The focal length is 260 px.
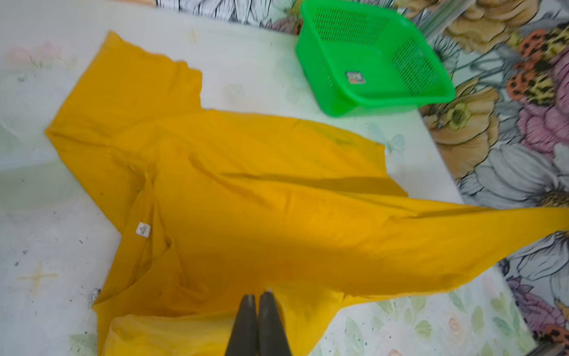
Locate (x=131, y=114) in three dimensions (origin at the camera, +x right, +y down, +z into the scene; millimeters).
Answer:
(-226, -88, 364)

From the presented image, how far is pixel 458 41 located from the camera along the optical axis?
2.361ft

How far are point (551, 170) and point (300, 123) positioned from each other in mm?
528

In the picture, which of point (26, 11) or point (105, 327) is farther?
point (26, 11)

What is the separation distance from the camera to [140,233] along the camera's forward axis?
0.306 metres

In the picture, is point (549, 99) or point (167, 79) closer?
point (167, 79)

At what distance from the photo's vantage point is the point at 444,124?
76.6 centimetres

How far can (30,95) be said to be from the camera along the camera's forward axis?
12.34 inches

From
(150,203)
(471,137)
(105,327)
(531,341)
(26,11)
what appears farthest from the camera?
(471,137)

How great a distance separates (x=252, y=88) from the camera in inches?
19.64

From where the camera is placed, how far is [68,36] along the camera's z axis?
366 mm

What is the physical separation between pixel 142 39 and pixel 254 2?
10.06 inches

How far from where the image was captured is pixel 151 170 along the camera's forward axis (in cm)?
34.3

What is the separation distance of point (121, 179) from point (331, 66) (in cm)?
37.8

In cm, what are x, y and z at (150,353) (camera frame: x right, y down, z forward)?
(-13.3, 16.0, 25.9)

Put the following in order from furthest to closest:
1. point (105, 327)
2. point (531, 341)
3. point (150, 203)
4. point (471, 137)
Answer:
point (471, 137)
point (531, 341)
point (150, 203)
point (105, 327)

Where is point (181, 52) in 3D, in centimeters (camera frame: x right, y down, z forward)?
(-19.0, -21.5, 45.3)

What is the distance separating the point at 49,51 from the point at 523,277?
99.8cm

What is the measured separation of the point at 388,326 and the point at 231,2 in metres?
0.630

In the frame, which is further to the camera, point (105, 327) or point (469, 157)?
point (469, 157)

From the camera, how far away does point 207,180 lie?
0.374 metres

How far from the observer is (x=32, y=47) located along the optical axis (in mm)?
336

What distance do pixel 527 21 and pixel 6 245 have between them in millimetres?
965
